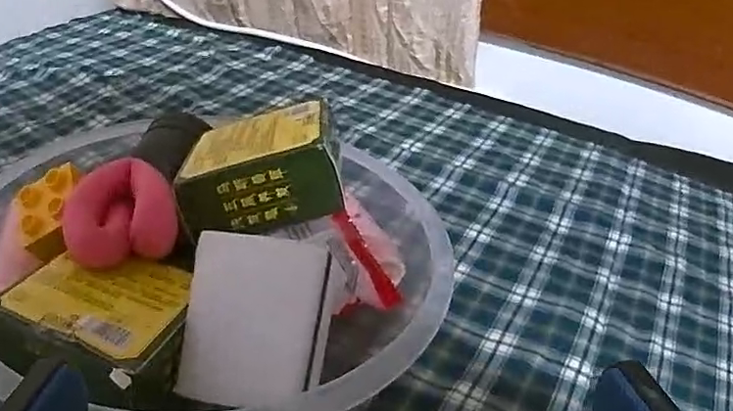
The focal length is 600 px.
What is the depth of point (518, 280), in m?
0.29
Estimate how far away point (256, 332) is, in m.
0.20
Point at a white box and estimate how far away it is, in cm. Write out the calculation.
Pixel: (253, 331)
Edges: (188, 311), (327, 332)
Size in pixels = sqrt((327 - 188)^2 + (332 - 311)^2) = 141 px
Physical size: about 4.9 cm
Distance = focal length * physical size / size in pixels = 600 * 4.9 / 141 = 20.9 cm
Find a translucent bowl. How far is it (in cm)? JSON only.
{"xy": [439, 252], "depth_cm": 25.5}
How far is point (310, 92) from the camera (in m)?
0.49
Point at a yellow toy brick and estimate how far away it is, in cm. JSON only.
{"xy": [47, 204], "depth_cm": 23.3}
